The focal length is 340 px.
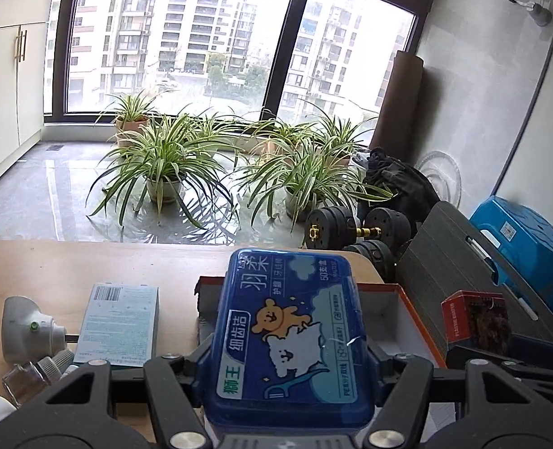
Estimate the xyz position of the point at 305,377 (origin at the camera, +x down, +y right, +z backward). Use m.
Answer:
(0.051, 0.009, -0.105)

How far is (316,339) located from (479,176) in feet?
4.655

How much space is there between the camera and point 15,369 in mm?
201

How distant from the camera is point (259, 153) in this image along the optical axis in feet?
5.754

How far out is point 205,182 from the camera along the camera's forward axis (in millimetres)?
1222

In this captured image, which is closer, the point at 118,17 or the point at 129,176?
the point at 129,176

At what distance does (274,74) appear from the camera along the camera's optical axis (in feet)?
5.612

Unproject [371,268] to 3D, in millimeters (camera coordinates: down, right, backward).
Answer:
(64, 141, -485)

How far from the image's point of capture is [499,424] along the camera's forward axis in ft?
0.166

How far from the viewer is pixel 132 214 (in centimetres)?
115.4

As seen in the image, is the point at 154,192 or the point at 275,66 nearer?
the point at 154,192

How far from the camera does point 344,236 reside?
1.055 metres

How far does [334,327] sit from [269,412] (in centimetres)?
4.3

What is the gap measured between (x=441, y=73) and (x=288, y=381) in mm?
1829

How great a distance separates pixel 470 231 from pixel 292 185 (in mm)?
652

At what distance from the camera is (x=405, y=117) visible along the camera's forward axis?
5.260ft

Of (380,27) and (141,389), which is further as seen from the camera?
(380,27)

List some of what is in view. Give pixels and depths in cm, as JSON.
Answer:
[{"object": "teal carton", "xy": [119, 323], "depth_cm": 27.1}, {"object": "open cardboard tray", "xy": [394, 312], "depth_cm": 37.1}, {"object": "blue plastic floss box", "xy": [291, 335], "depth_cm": 12.0}]
